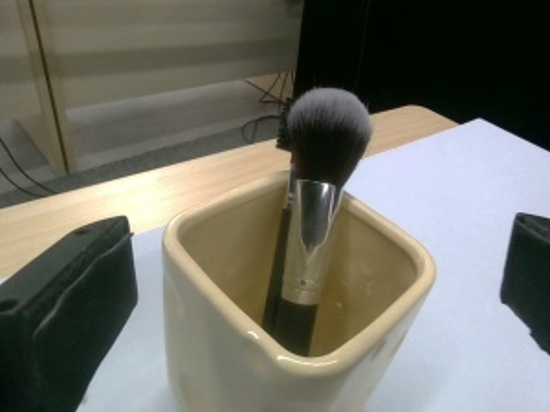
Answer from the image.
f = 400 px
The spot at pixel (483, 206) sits 15.1 in from the camera.
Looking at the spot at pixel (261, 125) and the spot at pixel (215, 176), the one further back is the spot at pixel (261, 125).
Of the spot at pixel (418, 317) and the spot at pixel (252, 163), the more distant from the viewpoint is the spot at pixel (252, 163).
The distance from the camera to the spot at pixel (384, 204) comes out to 14.2 in.
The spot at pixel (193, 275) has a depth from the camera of 4.9 in.
